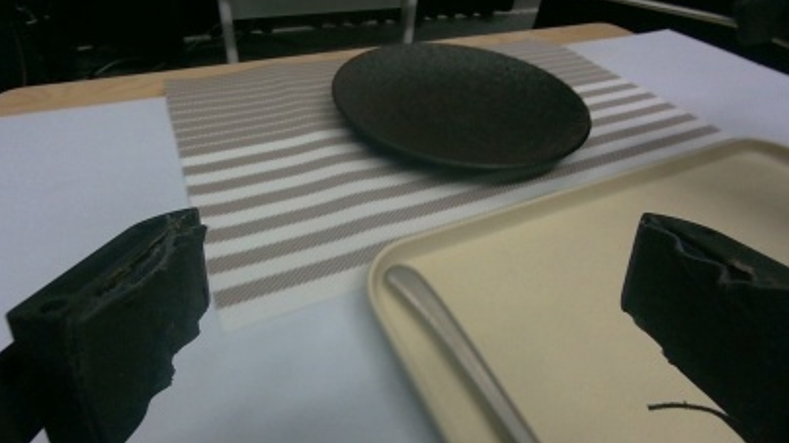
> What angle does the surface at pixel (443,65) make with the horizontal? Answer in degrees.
13
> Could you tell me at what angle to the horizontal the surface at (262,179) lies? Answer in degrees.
0
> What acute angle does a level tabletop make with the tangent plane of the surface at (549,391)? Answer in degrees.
1
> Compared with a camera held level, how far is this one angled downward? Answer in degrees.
43
